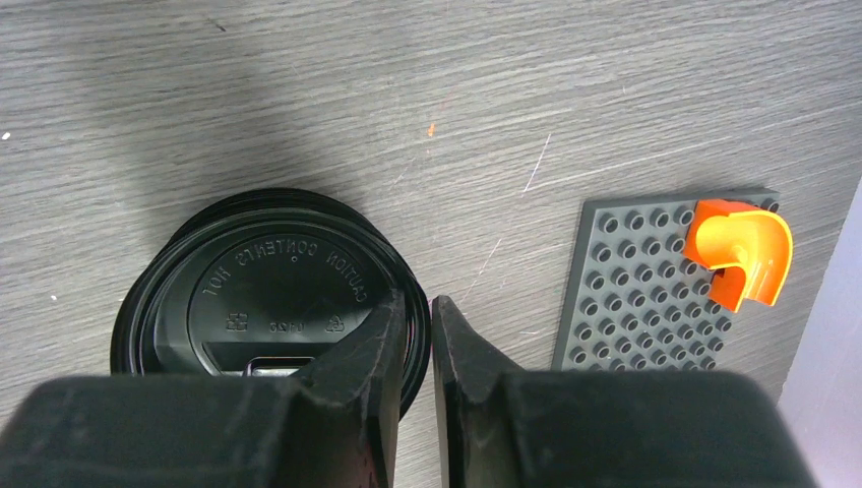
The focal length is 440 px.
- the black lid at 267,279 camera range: 0.13 metres.
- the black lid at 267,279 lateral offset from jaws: Left: 0.04 metres.
